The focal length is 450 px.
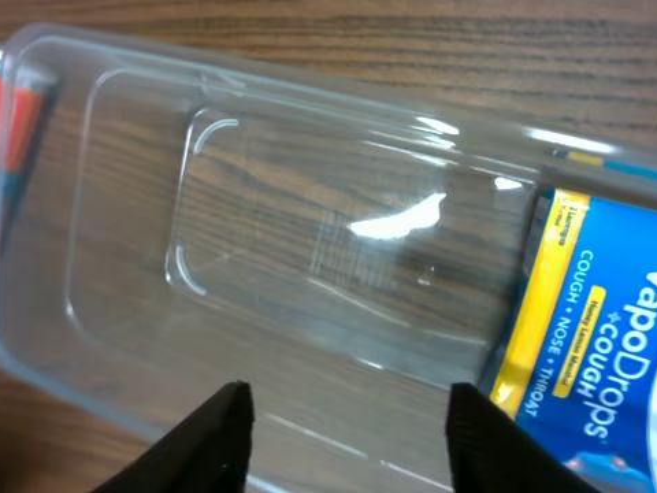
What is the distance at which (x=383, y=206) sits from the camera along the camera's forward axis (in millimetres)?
223

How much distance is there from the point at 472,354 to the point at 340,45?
0.549ft

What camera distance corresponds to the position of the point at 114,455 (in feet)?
0.985

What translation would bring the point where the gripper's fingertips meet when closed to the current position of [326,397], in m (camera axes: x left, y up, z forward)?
(0.004, -0.050, 0.153)

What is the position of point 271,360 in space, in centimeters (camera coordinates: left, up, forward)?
(3.2, -6.5, 25.5)

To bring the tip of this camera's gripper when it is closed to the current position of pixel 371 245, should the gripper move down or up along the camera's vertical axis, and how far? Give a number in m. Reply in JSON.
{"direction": "up", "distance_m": 0.035}

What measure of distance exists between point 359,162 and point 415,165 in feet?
0.093

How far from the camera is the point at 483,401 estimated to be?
0.262 feet

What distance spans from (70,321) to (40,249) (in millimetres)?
51

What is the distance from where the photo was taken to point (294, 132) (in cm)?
23.2

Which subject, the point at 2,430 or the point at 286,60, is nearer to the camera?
the point at 286,60

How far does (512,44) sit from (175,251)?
20.8 cm

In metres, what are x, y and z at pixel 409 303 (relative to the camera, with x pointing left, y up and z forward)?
(-0.042, -0.029, 0.226)

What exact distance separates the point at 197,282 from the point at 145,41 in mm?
140

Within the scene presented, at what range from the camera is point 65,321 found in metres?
0.297

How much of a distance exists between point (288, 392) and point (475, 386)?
10.4 cm

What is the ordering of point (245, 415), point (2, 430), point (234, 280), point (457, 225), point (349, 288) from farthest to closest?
point (2, 430) → point (234, 280) → point (349, 288) → point (457, 225) → point (245, 415)

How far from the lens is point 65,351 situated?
0.986 feet

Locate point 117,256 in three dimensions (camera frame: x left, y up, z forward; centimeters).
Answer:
(13.0, -0.6, 27.7)

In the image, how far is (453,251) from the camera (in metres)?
0.216

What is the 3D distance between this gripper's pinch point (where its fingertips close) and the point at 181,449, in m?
0.038

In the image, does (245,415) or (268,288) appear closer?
(245,415)

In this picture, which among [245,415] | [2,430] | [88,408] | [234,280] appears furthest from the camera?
[2,430]

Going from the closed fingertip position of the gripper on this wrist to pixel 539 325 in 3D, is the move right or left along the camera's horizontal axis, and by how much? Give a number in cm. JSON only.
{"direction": "right", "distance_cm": 8.2}

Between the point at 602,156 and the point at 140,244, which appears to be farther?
the point at 140,244

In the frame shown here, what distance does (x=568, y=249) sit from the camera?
0.169 meters

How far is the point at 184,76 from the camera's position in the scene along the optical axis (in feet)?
0.811
